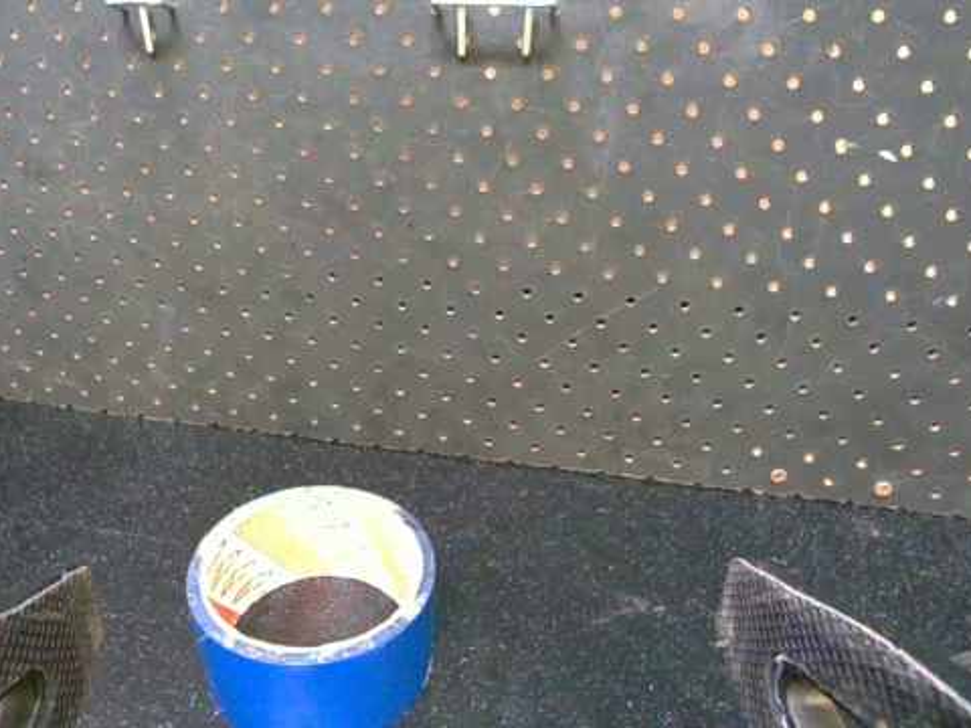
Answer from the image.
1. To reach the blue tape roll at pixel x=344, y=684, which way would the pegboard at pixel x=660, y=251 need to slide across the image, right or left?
Left.
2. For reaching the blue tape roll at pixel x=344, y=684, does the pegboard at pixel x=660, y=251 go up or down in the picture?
Down.
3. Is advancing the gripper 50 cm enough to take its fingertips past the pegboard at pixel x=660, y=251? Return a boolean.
True
